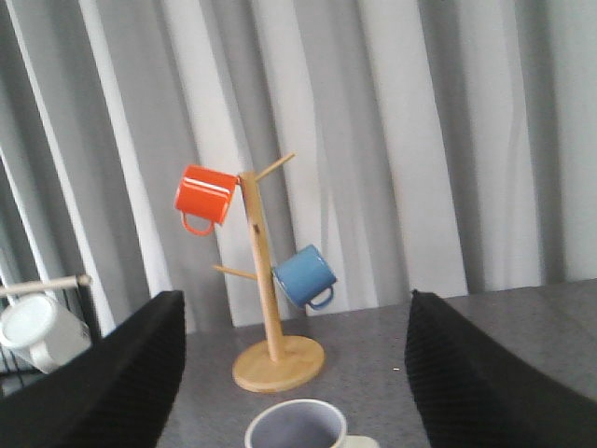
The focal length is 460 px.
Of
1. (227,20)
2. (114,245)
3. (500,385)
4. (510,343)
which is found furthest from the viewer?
(114,245)

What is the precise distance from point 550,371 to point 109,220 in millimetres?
724

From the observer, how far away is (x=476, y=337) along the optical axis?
9.0 cm

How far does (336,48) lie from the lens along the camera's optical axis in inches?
28.59

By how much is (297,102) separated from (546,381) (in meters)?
0.70

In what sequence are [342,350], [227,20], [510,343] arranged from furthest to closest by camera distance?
[227,20] → [342,350] → [510,343]

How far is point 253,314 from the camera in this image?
0.83m

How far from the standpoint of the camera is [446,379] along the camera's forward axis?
92mm

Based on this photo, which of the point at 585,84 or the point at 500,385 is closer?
the point at 500,385

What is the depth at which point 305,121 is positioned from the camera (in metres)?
0.74

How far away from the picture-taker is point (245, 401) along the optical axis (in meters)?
0.60

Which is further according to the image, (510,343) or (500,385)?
(510,343)

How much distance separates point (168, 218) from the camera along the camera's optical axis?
2.627 ft

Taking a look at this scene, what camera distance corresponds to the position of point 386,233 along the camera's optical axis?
78.1 centimetres

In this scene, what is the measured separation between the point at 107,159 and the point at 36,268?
0.803 ft

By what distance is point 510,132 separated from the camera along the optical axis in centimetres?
70.3

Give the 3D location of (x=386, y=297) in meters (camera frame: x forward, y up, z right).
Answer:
(0.807, -0.147, 0.160)

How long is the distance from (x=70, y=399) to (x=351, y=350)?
2.114 feet

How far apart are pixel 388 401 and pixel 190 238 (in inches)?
17.12

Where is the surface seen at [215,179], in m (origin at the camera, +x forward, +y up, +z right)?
(0.607, 0.044, -0.105)

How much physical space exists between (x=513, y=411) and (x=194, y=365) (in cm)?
69.7

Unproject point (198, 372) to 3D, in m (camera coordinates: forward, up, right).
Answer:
(0.687, -0.237, -0.145)
